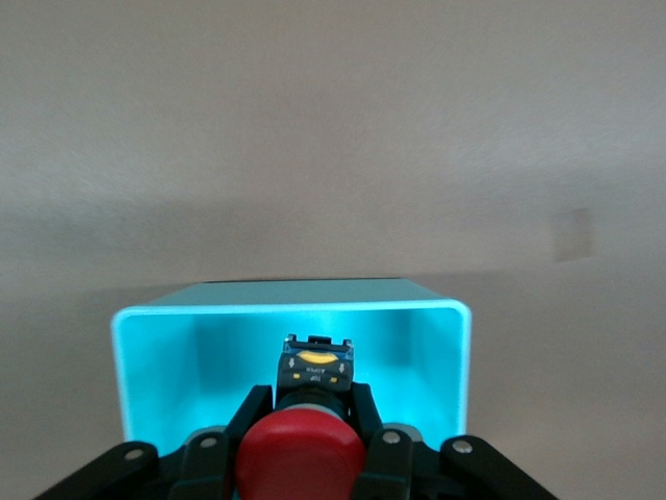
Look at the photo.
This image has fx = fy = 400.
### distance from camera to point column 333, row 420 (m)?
0.109

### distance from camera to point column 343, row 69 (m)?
0.211

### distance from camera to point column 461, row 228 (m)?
0.228

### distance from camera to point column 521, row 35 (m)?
0.212

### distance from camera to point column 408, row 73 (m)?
0.213

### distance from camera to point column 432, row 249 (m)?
0.229

